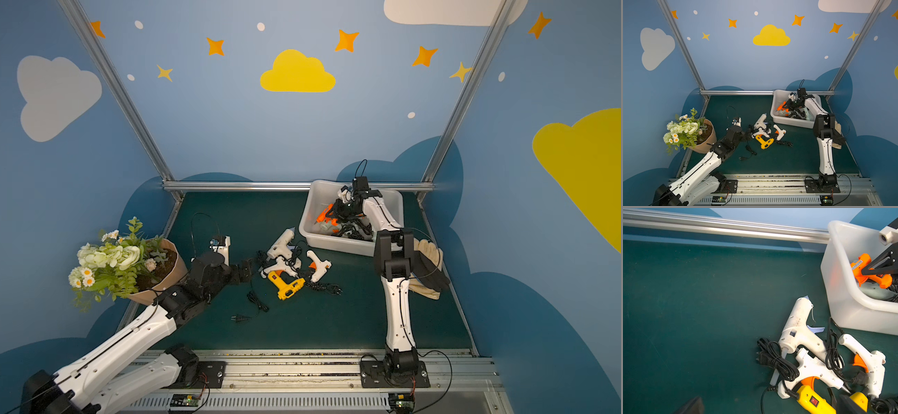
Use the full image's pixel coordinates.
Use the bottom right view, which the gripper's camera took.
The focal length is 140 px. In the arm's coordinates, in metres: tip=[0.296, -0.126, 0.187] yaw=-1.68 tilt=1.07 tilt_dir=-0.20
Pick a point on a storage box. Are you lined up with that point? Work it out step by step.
Storage box: at (896, 310)
Where the gripper would land if lowered vertically: (754, 408)
Gap right in the picture ≈ 0.240 m
Gap up in the picture ≈ 0.137 m
Picture right, in the arm's axes = (cos(yaw), sin(yaw)) = (cos(-1.68), sin(-1.68)) = (-0.109, -0.994)
Picture up, in the arm's axes = (-sin(yaw), cos(yaw)) = (0.994, -0.109)
Move = gap right × picture right + gap up × picture up = 0.240 × (-0.109, -0.994) + 0.137 × (0.994, -0.109) = (0.110, -0.253) m
Target = tip + move = (0.296, -0.126) + (0.110, -0.253) = (0.406, -0.379) m
Distance to move = √(0.110² + (-0.253)²) = 0.276 m
Lined up (within 0.02 m)? 0.276 ≥ 0.02, so no
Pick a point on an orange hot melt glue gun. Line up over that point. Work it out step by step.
Orange hot melt glue gun: at (860, 267)
Where the gripper would land if lowered vertically: (754, 408)
Gap right in the picture ≈ 0.249 m
Gap up in the picture ≈ 0.286 m
Picture right, in the arm's axes = (cos(yaw), sin(yaw)) = (cos(-1.68), sin(-1.68)) = (-0.109, -0.994)
Picture up, in the arm's axes = (-sin(yaw), cos(yaw)) = (0.994, -0.109)
Move = gap right × picture right + gap up × picture up = 0.249 × (-0.109, -0.994) + 0.286 × (0.994, -0.109) = (0.257, -0.279) m
Target = tip + move = (0.296, -0.126) + (0.257, -0.279) = (0.553, -0.405) m
Distance to move = √(0.257² + (-0.279)²) = 0.379 m
Lined up before the move (within 0.02 m)? 0.379 ≥ 0.02, so no
